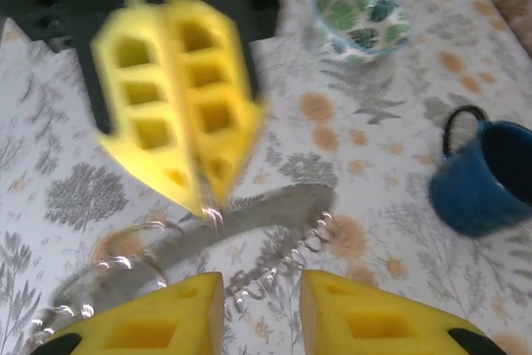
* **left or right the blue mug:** Right
